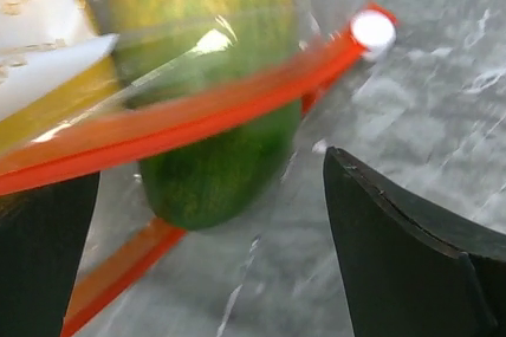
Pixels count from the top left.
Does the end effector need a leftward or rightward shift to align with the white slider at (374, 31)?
right
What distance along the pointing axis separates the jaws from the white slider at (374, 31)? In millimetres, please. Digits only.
62
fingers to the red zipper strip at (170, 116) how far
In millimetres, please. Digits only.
37
